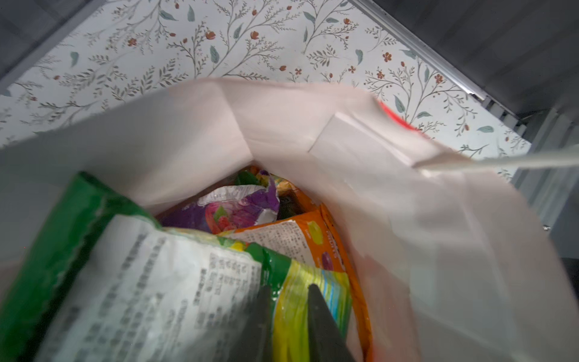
**Dragging a cursor across the photo from the left edge to the right edge, which would it pass first, the green packet seen at (105, 307) or the orange packet seen at (286, 236)?**
The green packet.

**If someone named the wrong side of the orange packet seen at (286, 236) for the green packet seen at (105, 307) from the camera's view, which side would the error say: right or left?**
Right.

**Assuming identical actual sizes, which would cover fewer pixels: the orange packet seen at (286, 236) or the green packet seen at (105, 307)?**
The orange packet.

